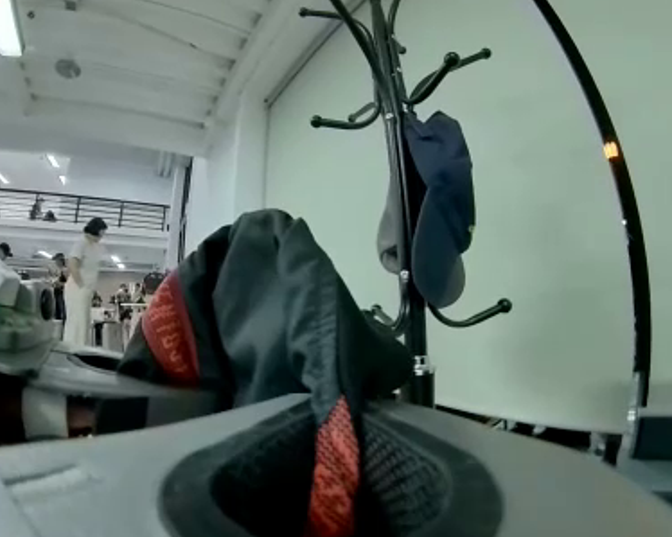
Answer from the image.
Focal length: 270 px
1. Which is the far one, the spot at (x=374, y=44) or the spot at (x=203, y=124)?
A) the spot at (x=374, y=44)
B) the spot at (x=203, y=124)
B
2. Which is the far one, the spot at (x=480, y=123) or the spot at (x=218, y=42)?
A) the spot at (x=218, y=42)
B) the spot at (x=480, y=123)
A
3. Which is the far one, the spot at (x=274, y=29) or the spot at (x=112, y=196)?
A) the spot at (x=112, y=196)
B) the spot at (x=274, y=29)
A
4. how far away is the spot at (x=371, y=275) from the camera in this shot
A) 0.96 m
B) 0.64 m
A
